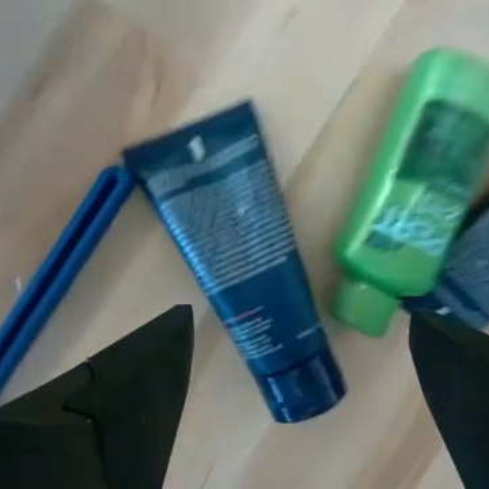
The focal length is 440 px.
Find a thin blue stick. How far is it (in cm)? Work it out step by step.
Location: (48, 294)
Edges: (29, 282), (59, 302)
Apparent span = √((59 − 29)² + (302 − 282)²) = 36 px
Physical span ≈ 1.0 cm
Distance from the camera = focal length × physical span ÷ apparent span = 440 × 1.0 ÷ 36 = 12.2 cm
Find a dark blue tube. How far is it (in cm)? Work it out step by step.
Location: (238, 258)
Edges: (185, 127), (304, 420)
Apparent span = √((304 − 185)² + (420 − 127)²) = 316 px
Physical span ≈ 10.1 cm
Distance from the camera = focal length × physical span ÷ apparent span = 440 × 10.1 ÷ 316 = 14.1 cm
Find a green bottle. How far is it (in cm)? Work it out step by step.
Location: (421, 204)
Edges: (356, 329), (476, 58)
Apparent span = √((476 − 356)² + (329 − 58)²) = 296 px
Physical span ≈ 9.8 cm
Distance from the camera = focal length × physical span ÷ apparent span = 440 × 9.8 ÷ 296 = 14.6 cm
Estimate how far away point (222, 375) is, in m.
0.16
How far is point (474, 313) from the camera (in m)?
0.18
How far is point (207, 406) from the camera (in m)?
0.16
